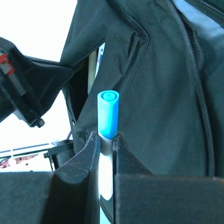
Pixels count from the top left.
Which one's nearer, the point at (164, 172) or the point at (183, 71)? point at (183, 71)
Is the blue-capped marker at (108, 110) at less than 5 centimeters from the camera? no
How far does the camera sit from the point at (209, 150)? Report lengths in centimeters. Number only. 13.8
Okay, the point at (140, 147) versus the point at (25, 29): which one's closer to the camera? point at (140, 147)
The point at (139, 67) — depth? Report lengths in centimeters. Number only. 23.1
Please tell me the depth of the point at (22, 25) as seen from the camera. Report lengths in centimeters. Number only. 51.5
